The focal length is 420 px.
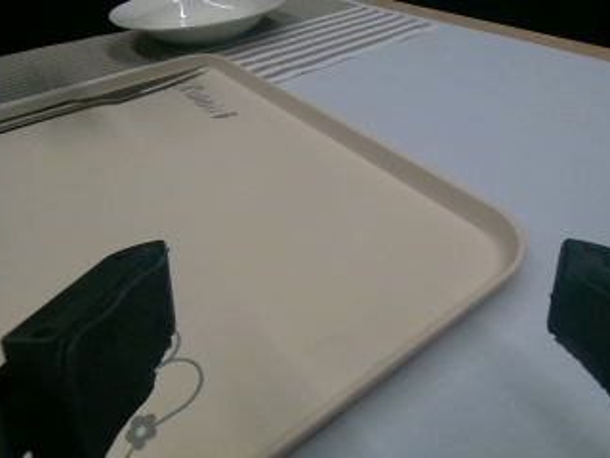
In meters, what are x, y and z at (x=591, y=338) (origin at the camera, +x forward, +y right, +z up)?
(0.075, 0.054, -0.021)

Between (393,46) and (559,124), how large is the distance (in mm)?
213

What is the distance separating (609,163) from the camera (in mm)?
256

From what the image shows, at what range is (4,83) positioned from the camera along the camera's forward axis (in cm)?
44.7

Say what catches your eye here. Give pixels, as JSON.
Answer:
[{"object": "plate", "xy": [191, 16]}]

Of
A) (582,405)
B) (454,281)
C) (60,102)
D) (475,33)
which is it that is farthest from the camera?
(475,33)

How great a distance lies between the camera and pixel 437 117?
319 millimetres

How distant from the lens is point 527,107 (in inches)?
12.56

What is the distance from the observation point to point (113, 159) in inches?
11.93

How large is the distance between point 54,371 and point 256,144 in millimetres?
256

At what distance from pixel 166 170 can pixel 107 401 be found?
236mm

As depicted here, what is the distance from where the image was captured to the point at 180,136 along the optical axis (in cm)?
32.1

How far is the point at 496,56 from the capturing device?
0.403 meters

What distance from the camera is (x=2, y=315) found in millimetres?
201

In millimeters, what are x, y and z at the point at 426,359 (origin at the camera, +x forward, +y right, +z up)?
(167, 49, -53)

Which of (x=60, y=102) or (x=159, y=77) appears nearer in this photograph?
(x=60, y=102)

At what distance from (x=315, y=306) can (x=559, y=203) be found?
0.157 m
